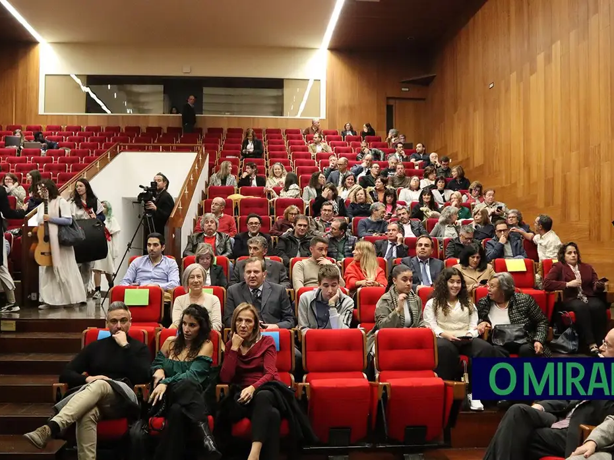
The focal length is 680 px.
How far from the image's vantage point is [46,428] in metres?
3.00

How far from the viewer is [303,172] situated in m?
9.82

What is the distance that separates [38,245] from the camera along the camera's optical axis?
5.17 m

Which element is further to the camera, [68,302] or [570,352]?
[68,302]

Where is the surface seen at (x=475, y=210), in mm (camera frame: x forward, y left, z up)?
(6863, -1708, 197)

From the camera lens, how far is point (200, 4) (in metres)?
11.5

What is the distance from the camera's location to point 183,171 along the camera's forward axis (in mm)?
9902

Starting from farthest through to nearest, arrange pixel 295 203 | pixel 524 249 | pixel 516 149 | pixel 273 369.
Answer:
pixel 516 149 → pixel 295 203 → pixel 524 249 → pixel 273 369

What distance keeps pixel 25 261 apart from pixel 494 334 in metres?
3.62

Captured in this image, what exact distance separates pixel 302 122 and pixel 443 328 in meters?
10.1

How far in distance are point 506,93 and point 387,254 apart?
4981mm

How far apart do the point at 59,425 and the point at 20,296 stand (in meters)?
2.61

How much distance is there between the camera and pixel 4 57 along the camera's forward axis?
44.5 feet

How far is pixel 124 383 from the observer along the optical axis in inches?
130

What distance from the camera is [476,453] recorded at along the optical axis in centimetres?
363

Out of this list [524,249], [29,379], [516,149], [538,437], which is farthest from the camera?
[516,149]

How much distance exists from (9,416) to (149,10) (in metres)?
9.53

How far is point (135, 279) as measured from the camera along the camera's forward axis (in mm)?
4920

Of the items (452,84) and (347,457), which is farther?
(452,84)

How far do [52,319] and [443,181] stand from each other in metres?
5.05

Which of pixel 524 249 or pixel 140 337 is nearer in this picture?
pixel 140 337

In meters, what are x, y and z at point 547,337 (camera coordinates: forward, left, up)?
(4.39, -1.56, -0.69)

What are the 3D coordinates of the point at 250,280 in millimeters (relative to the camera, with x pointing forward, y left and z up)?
(4305, 362, -321)
